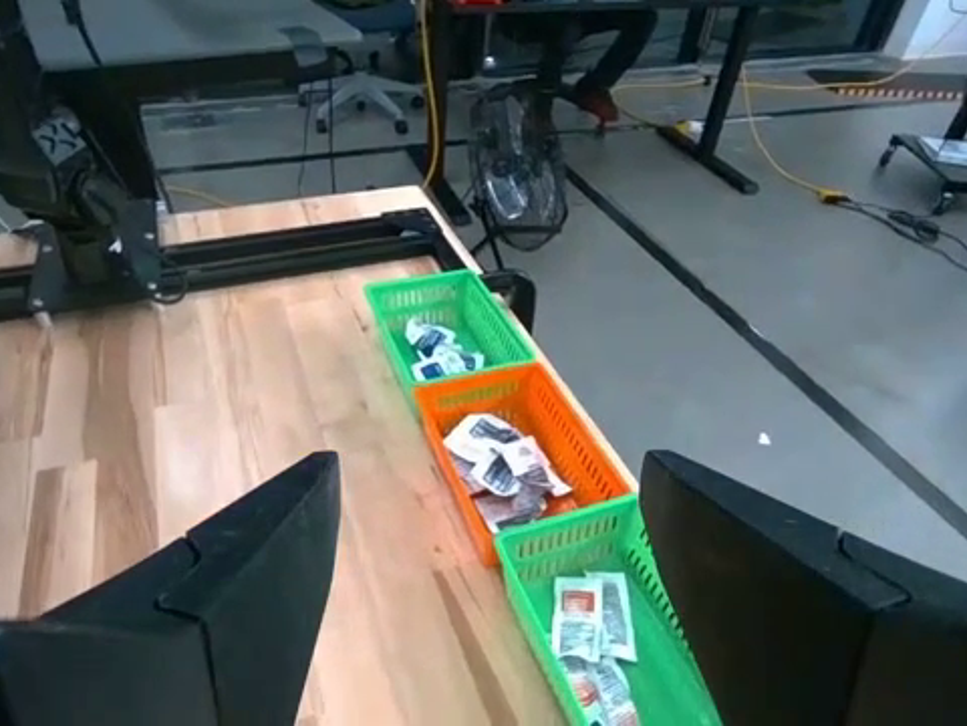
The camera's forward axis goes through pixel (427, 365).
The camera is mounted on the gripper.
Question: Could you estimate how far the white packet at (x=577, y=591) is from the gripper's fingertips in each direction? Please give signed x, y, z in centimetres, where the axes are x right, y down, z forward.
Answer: (8.1, 13.4, 32.6)

